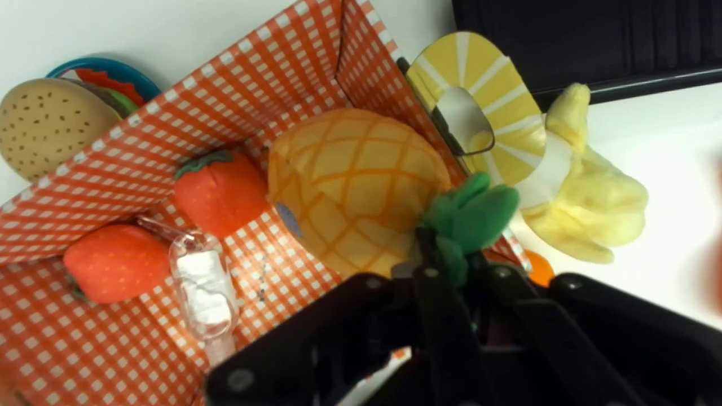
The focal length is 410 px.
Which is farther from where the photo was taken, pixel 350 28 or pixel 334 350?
pixel 350 28

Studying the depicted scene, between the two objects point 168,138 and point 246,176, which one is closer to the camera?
point 168,138

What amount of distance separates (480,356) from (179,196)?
22.4 centimetres

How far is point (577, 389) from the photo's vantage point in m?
0.07

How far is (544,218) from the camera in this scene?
27.4cm

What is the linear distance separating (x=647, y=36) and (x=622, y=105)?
0.05 meters

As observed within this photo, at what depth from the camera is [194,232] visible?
0.30 metres

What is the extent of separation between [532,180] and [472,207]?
124 millimetres

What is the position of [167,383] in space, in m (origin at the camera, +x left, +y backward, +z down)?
(0.139, -0.296, 0.129)

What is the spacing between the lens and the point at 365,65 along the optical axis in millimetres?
231

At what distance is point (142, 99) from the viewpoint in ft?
0.90

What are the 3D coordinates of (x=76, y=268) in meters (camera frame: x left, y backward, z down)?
(0.179, -0.259, 0.040)

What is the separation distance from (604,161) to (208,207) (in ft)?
0.83

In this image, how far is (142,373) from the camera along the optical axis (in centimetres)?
28.5

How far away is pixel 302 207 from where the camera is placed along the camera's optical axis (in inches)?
7.15

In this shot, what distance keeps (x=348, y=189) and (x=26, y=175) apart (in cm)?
19.7

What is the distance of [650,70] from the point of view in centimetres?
29.7

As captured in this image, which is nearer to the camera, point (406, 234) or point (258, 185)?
point (406, 234)

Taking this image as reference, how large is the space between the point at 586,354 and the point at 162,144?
0.21 m

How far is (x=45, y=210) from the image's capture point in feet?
0.69

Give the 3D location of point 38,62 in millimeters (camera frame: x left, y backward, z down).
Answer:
(220, -282, -96)

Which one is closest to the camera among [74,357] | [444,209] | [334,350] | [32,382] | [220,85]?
[334,350]

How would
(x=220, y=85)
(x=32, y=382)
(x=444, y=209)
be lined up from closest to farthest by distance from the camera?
1. (x=444, y=209)
2. (x=220, y=85)
3. (x=32, y=382)
